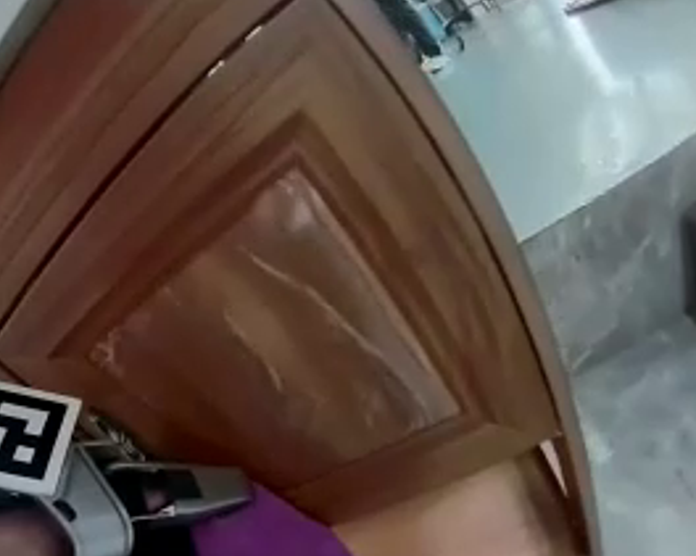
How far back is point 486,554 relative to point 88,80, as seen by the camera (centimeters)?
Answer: Approximately 29.2 cm
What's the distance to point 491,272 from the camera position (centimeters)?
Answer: Approximately 21.5 cm
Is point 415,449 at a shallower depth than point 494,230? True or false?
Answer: False
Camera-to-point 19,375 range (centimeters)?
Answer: Approximately 20.7 cm
